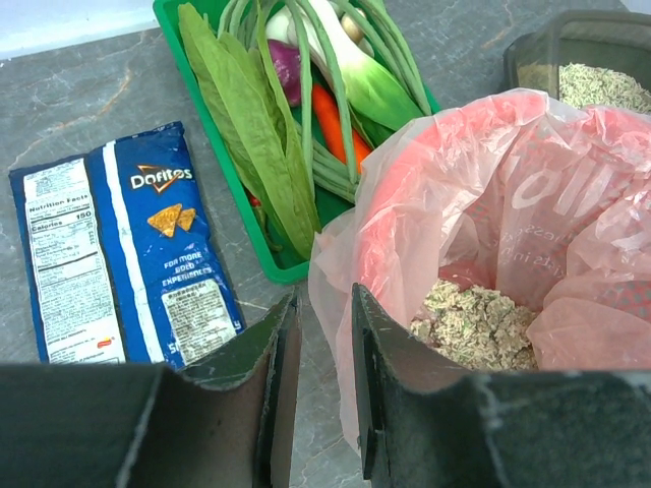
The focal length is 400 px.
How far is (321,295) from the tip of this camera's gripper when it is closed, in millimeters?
115

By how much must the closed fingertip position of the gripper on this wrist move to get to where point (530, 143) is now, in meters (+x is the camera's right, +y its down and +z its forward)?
(0.129, -0.084, 0.104)

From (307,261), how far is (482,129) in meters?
0.183

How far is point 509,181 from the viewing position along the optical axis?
0.278m

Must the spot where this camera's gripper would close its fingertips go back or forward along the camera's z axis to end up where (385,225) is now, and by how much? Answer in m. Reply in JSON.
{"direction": "forward", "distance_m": 0.053}

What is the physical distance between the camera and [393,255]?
0.679ft

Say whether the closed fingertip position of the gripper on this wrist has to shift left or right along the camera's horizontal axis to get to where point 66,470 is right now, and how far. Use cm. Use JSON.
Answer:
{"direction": "left", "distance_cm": 1.7}

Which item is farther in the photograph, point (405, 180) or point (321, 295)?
point (321, 295)

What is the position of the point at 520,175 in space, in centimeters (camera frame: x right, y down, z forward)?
(13.0, -4.8, 27.4)

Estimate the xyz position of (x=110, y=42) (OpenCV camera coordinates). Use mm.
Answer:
(-278, -255, 496)

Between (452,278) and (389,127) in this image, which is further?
(452,278)

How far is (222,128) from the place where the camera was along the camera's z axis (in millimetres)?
387

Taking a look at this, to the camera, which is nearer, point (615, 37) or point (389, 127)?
point (389, 127)

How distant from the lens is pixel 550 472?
0.029m

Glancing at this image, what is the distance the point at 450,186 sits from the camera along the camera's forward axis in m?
0.242

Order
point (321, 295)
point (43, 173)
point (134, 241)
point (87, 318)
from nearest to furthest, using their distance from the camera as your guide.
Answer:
point (321, 295), point (87, 318), point (134, 241), point (43, 173)

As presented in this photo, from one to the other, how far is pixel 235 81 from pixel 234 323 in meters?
0.222

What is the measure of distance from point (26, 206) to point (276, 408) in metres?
0.425

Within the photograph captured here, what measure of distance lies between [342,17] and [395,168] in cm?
32.6

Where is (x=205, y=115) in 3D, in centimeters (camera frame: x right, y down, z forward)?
(-12.7, -13.1, 40.0)

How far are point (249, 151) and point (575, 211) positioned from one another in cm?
27.6

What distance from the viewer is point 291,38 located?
1.447 ft

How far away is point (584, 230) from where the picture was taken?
29.5cm

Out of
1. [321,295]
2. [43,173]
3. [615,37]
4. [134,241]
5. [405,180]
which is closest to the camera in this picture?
[405,180]

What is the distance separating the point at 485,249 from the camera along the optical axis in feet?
1.214

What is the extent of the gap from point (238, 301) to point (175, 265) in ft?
0.231

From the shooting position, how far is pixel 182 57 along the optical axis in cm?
42.3
